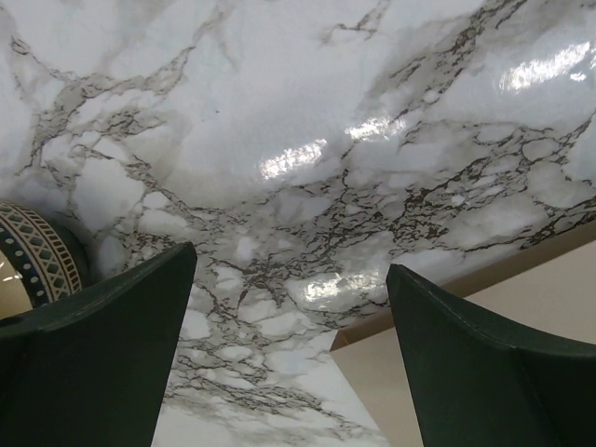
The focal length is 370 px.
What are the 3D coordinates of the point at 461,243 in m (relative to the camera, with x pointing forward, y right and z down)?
(0.167, 0.074, 0.007)

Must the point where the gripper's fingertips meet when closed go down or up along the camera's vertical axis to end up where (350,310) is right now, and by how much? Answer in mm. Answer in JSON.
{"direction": "down", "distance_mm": 25}

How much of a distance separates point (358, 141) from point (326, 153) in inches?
0.65

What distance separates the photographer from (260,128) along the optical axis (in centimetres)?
18.0

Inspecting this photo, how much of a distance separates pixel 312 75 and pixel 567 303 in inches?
5.97

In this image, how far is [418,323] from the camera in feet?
0.37

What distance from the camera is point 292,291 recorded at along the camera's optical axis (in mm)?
202

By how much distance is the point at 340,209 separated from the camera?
180mm

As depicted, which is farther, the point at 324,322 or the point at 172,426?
the point at 172,426

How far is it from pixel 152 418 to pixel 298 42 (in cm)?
15.9

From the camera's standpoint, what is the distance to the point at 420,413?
0.11m

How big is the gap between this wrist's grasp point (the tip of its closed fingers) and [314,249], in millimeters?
44

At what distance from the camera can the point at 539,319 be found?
0.16 meters

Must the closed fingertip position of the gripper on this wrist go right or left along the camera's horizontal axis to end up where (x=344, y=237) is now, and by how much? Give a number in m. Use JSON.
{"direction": "right", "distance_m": 0.028}

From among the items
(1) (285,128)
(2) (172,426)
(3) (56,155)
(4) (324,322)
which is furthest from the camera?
(2) (172,426)

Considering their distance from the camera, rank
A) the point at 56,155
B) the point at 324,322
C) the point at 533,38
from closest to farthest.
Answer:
the point at 533,38 < the point at 324,322 < the point at 56,155

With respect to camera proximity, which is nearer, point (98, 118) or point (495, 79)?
point (495, 79)

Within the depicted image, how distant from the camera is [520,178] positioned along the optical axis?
152mm

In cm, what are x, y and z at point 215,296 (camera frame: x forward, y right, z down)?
(22.0, -5.1, 4.1)

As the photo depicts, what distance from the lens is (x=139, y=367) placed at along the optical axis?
0.352 feet

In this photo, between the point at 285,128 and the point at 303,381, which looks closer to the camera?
the point at 285,128

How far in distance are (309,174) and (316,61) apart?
5.1 centimetres

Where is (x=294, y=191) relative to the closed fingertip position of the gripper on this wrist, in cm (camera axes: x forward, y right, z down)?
(3.5, 0.3, -3.7)

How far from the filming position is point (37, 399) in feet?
0.22

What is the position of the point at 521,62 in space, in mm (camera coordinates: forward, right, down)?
(140, 86, -64)

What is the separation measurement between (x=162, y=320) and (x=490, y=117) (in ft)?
0.49

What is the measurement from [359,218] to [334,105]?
0.178 ft
